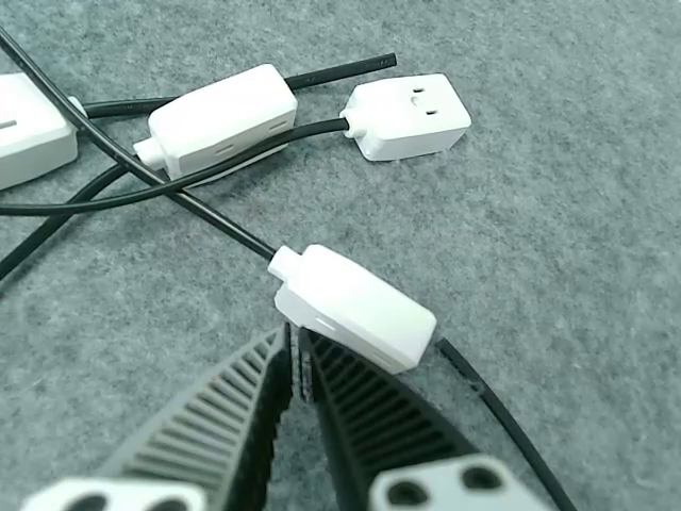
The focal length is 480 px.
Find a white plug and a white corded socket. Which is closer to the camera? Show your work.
White plug: pixel (408, 116), depth ≈ 19.7 cm
White corded socket: pixel (216, 121), depth ≈ 16.3 cm
Depths: 16.3 < 19.7
Closer to the camera: white corded socket
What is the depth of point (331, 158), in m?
0.205
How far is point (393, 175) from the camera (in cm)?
21.2
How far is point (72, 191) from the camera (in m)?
0.168
